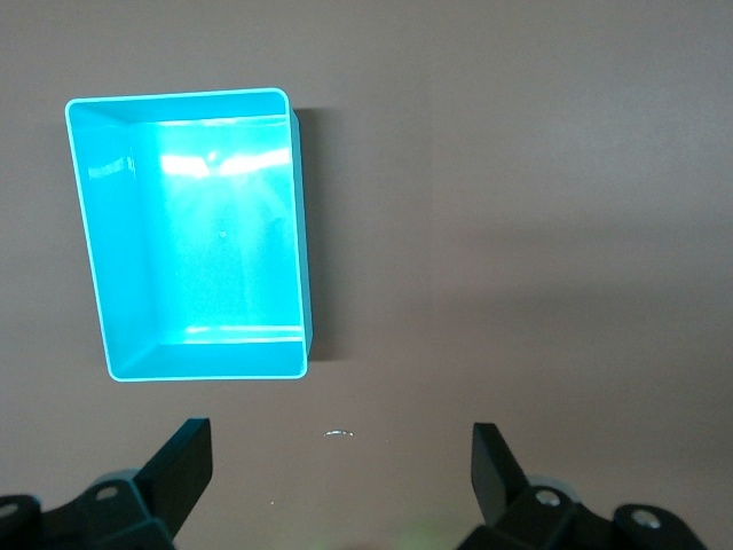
What's the distance to the point at x=146, y=218 from the camera position? Answer: ~59.2 cm
Give the depth of the point at x=608, y=345 relative to the camera. Answer: ~60.7 cm
Camera-to-point at x=485, y=44 range? Answer: ~53.7 cm
Any idea how far the point at x=511, y=246 is from the point at x=671, y=96? Answer: ~26.3 cm
Taking 89 cm as the threshold, is the point at x=511, y=246 beyond it from the camera? Return a boolean. Answer: false
